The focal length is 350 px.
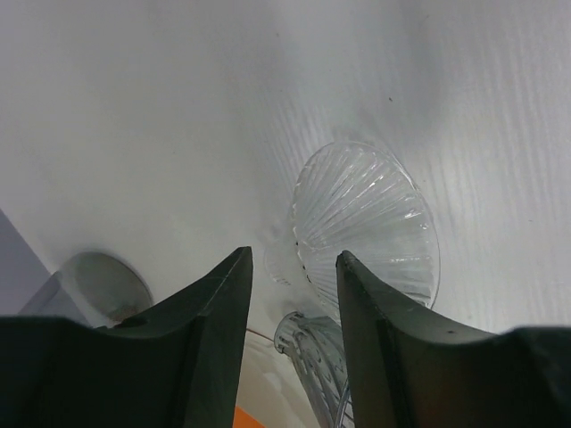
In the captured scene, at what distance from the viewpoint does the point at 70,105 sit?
0.232m

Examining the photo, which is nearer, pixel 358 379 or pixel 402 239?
pixel 358 379

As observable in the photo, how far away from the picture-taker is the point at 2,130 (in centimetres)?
26.1

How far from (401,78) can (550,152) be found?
3.12 inches

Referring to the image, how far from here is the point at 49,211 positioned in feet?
0.951

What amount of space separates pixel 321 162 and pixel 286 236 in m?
0.058

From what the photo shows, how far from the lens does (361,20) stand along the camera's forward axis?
16.1 centimetres

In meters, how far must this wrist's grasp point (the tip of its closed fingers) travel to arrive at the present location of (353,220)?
0.075

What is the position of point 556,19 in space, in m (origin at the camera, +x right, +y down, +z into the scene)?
(0.109, -0.080, 0.141)

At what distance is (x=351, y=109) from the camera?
0.181 m

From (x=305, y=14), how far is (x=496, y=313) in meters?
0.204

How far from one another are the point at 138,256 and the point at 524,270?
0.892ft

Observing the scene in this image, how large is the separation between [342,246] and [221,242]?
87 millimetres

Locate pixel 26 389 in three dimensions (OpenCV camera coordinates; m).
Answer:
(-0.024, 0.016, 0.031)

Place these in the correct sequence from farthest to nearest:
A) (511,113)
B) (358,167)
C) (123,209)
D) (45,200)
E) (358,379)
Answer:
(45,200)
(123,209)
(358,167)
(511,113)
(358,379)

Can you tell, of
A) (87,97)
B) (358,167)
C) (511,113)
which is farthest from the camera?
(87,97)

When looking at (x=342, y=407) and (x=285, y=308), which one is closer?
(x=342, y=407)

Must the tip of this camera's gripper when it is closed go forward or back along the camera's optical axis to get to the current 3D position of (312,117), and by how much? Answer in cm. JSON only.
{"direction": "forward", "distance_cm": 4.0}

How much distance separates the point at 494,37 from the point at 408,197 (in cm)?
8.5

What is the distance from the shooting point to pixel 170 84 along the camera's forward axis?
0.669 feet

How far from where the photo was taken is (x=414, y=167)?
0.611 ft

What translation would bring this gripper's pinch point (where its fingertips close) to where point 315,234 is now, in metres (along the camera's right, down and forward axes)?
(0.015, -0.006, 0.076)

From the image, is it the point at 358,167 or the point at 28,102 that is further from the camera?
the point at 28,102

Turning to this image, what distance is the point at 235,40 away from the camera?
18.2 cm

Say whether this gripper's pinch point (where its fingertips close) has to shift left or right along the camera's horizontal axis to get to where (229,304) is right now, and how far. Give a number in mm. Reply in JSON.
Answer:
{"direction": "left", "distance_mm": 18}

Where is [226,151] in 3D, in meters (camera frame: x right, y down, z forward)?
(-0.039, -0.039, 0.215)

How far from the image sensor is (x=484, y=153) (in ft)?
0.568
